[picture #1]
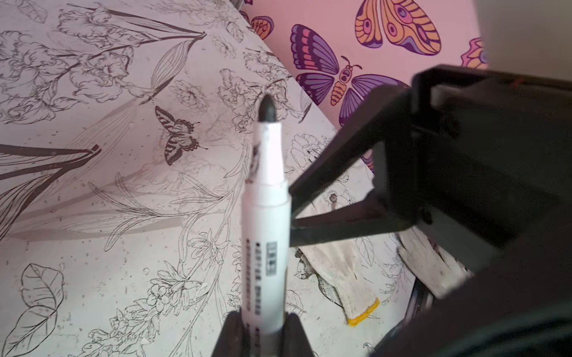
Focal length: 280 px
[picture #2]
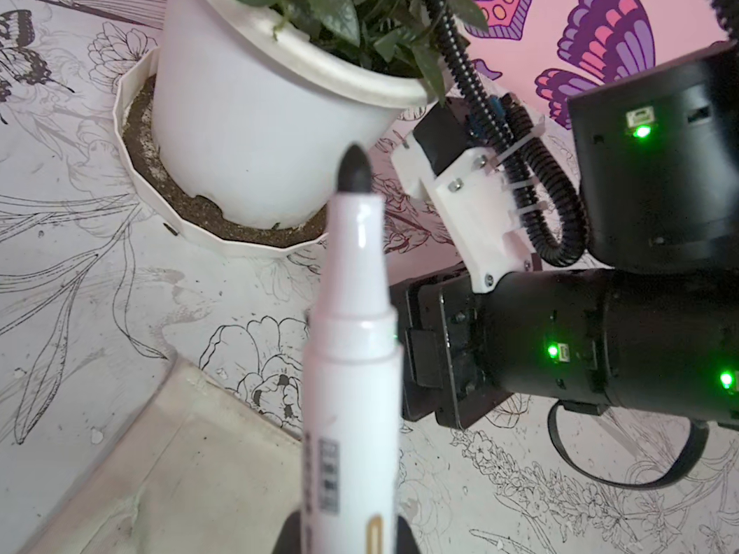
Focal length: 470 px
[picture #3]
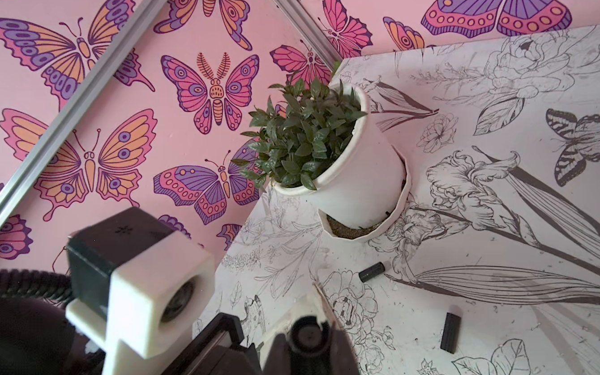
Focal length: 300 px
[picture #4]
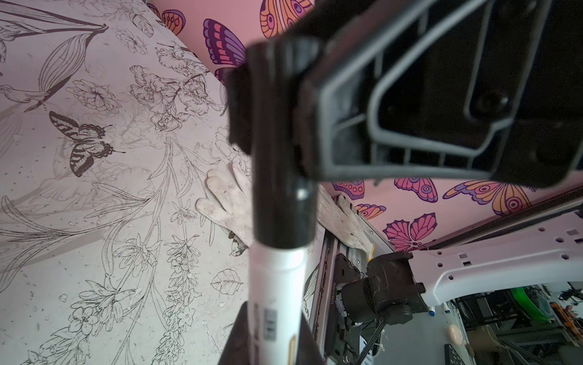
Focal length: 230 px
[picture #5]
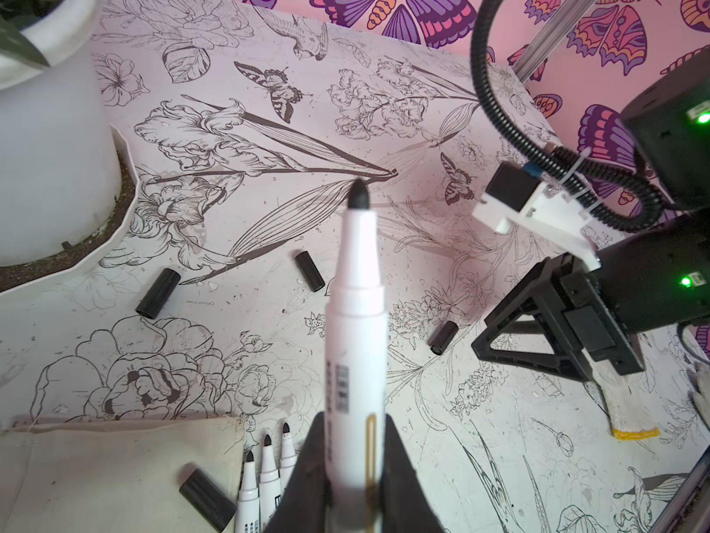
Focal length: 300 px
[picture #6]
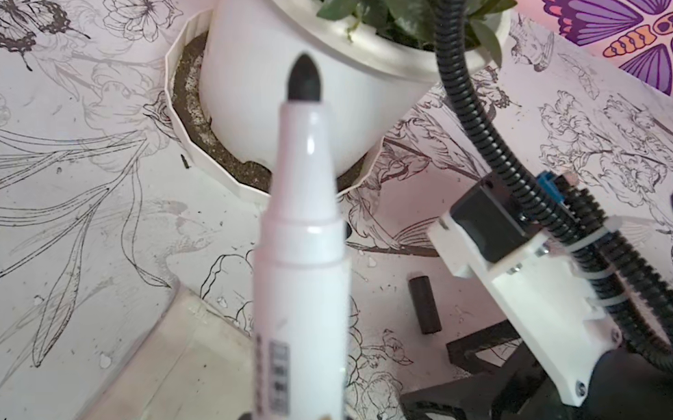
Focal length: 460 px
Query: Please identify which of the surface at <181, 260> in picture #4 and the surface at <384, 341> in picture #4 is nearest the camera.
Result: the surface at <181, 260> in picture #4
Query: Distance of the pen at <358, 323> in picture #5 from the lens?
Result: 2.3 inches
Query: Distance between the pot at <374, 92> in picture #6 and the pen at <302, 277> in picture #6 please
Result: 7.2 inches
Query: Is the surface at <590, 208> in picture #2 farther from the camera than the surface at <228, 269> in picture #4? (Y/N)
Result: N
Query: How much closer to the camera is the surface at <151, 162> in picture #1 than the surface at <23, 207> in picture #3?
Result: 9.3 inches
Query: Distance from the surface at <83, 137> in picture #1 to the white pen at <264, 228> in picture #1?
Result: 12.7 inches
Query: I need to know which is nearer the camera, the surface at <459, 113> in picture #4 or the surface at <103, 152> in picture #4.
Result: the surface at <459, 113> in picture #4
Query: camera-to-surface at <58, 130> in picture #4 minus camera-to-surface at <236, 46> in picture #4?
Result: -12.3 inches
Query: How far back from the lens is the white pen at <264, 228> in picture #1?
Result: 2.8 inches
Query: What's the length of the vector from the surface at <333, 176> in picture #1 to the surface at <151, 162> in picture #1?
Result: 11.3 inches
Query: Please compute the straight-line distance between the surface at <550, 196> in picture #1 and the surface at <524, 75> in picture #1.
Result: 1.5 inches
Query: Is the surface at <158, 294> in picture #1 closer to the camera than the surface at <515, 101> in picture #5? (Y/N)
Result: Y
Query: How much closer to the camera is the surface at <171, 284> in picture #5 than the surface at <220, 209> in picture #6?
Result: 2.6 inches
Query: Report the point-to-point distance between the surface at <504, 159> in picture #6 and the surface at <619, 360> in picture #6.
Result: 3.8 inches
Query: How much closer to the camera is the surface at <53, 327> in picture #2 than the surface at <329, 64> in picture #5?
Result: 7.7 inches
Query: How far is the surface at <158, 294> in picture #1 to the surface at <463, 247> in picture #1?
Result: 10.2 inches
